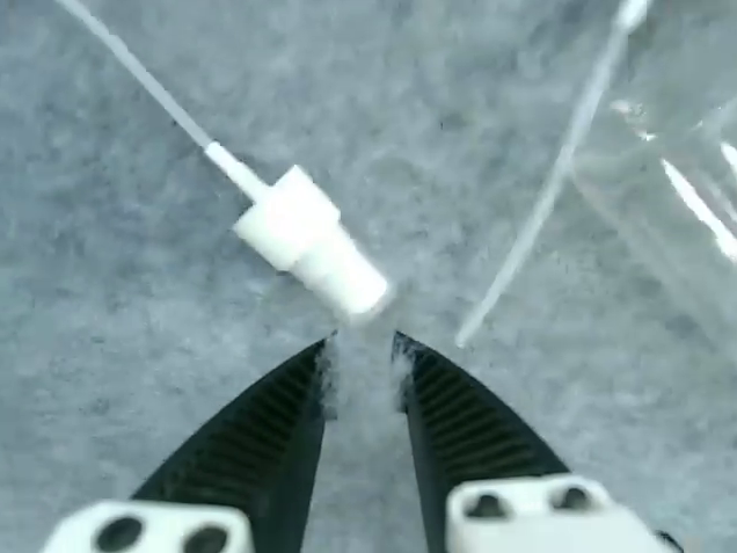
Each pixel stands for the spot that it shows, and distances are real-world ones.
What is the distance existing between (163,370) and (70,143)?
7.2cm

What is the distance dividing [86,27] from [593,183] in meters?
0.132

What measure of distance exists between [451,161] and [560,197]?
0.099 ft

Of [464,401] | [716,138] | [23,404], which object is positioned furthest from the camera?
[23,404]

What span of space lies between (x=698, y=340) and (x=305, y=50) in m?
0.134

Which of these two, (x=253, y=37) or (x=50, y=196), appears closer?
(x=253, y=37)

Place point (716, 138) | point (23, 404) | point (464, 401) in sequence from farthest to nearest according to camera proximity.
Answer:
point (23, 404) > point (716, 138) > point (464, 401)

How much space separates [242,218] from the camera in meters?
0.142

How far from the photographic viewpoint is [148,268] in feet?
0.502

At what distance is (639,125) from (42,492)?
0.747 feet

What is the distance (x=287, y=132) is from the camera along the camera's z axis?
135 millimetres

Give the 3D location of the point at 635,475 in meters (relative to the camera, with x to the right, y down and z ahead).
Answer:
(0.086, 0.064, 0.170)

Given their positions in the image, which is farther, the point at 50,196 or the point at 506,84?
the point at 50,196

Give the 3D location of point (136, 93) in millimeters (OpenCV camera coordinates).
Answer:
(-59, -47, 134)

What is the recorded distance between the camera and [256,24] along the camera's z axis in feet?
0.411

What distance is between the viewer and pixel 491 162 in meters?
0.134

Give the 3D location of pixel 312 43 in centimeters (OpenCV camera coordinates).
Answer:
(-1.3, -5.6, 12.6)

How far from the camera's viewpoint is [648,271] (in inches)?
5.64

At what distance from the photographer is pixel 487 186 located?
137 millimetres

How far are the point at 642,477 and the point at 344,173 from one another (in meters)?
0.135

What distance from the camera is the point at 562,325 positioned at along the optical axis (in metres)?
0.151

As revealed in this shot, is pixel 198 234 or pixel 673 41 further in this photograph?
pixel 198 234

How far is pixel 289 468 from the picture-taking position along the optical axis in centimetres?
9.2
